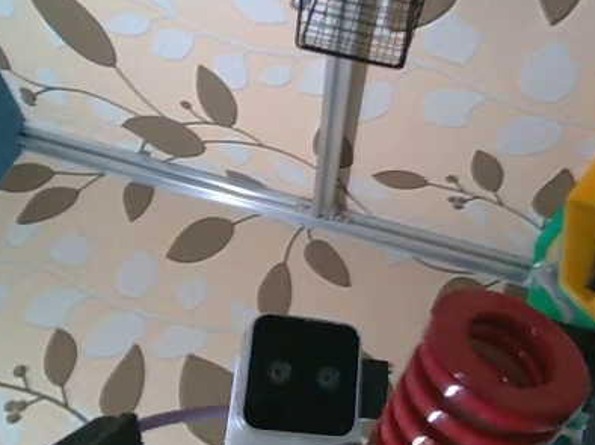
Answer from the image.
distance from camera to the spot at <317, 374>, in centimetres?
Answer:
21.6 centimetres
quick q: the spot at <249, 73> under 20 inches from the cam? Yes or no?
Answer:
No
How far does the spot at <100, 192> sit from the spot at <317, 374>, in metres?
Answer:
0.827 metres
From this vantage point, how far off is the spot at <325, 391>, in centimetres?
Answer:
21.4 centimetres
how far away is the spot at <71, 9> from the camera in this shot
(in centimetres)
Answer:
76.3 centimetres
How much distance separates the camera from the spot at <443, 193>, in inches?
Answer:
32.6 inches
